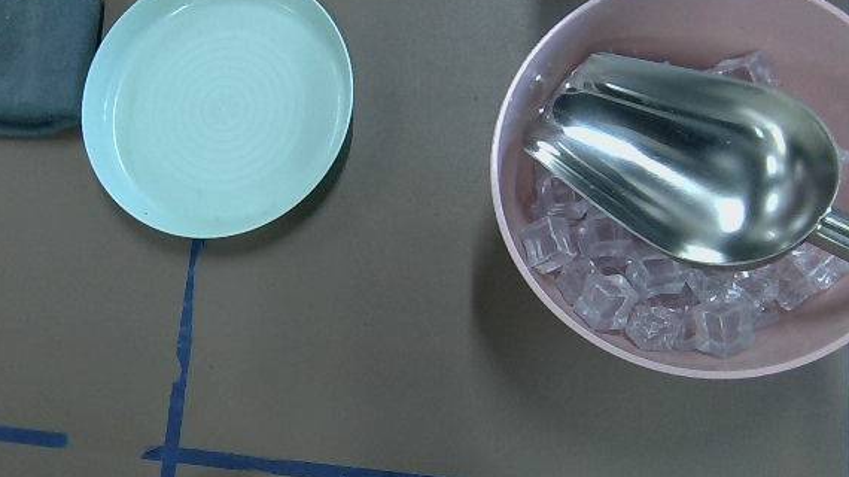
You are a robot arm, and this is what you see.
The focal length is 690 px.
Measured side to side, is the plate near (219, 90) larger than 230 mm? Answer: no
